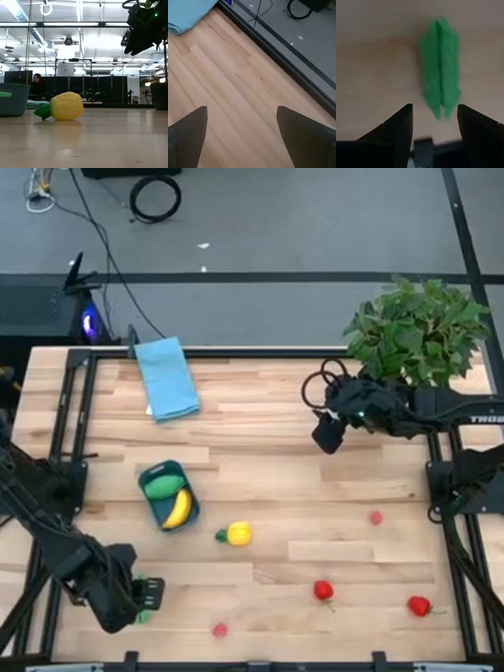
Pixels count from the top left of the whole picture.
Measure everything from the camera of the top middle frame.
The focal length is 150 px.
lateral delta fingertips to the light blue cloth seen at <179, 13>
Left by 14.7 centimetres
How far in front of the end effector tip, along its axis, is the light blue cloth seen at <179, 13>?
35.3 centimetres
